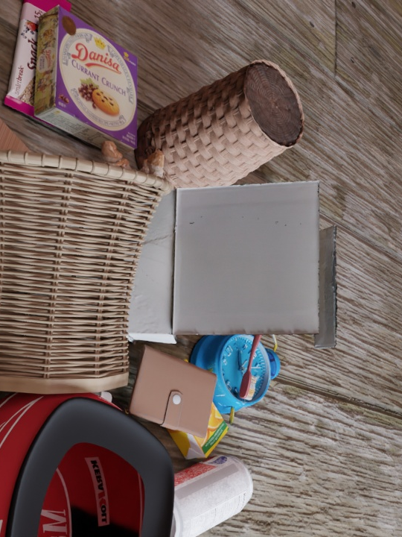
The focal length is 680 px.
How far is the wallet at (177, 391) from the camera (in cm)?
85.2
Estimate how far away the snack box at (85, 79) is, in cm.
89.3
